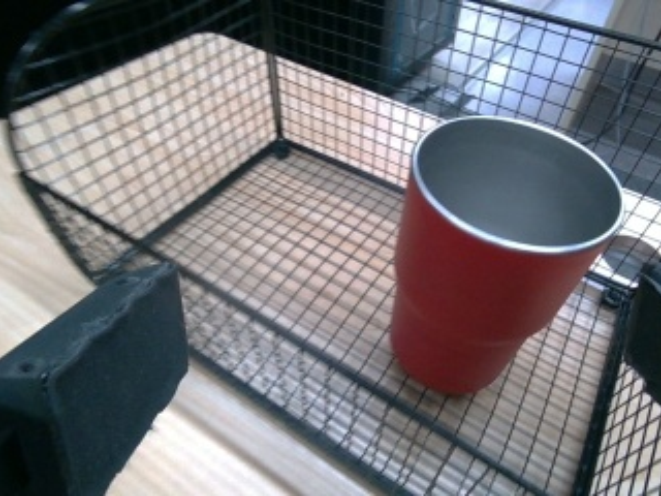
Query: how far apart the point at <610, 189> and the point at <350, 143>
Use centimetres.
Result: That's roughly 27.5 centimetres.
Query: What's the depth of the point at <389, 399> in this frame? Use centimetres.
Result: Close to 15.7 centimetres.
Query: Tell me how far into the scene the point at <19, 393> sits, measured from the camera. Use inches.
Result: It's about 2.1 inches away.
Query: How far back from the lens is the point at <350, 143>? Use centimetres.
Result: Close to 42.2 centimetres.
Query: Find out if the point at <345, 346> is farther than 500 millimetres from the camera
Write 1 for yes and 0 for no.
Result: 0
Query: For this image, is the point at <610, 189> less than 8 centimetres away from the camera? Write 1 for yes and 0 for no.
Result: 0
